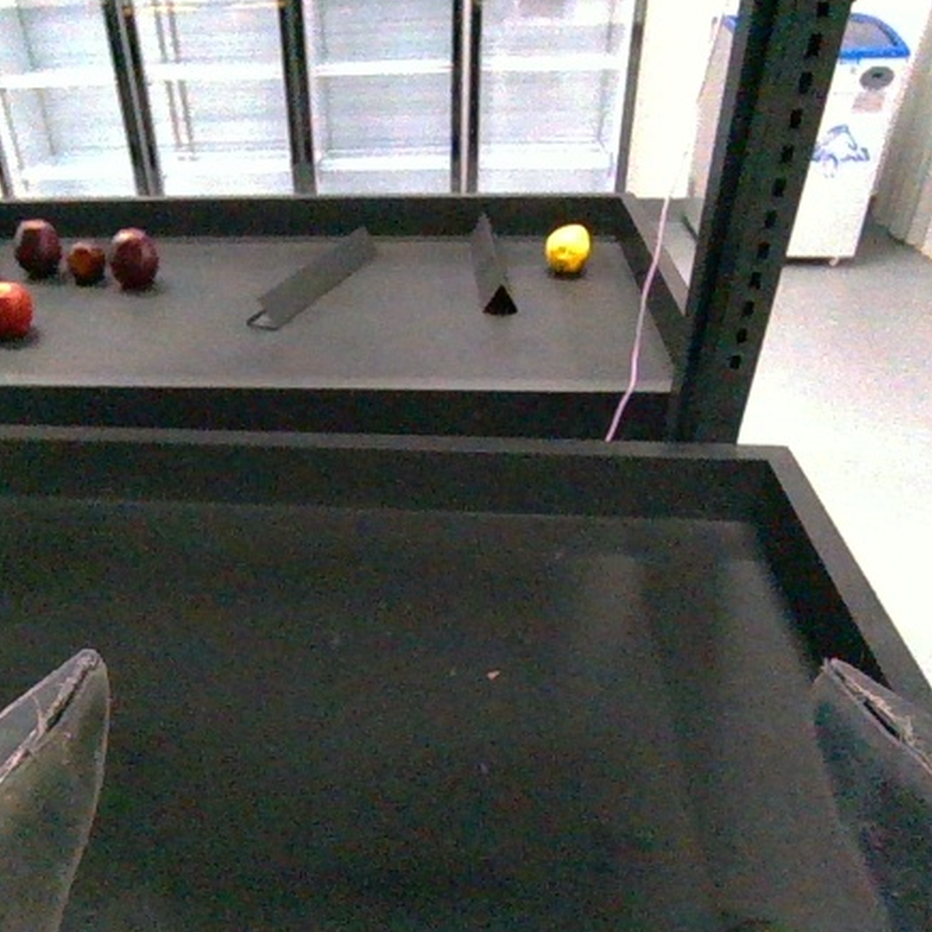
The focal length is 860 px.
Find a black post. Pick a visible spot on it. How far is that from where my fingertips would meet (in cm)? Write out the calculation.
Where the fingertips would meet: pixel (455, 688), depth ≈ 10.0 cm
Black post: pixel (795, 13), depth ≈ 59.1 cm
Ahead = object depth − fingertip depth = 59.1 − 10.0 = 49.1 cm
Right of the fingertips ≈ 27.7 cm
Down from the fingertips ≈ -36.1 cm
Distance = √(ahead² + right² + down²) = √(49.1² + 27.7² + (-36.1)²) = 66.9 cm
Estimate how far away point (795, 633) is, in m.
0.674
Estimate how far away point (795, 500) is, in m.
0.717
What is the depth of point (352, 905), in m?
0.492
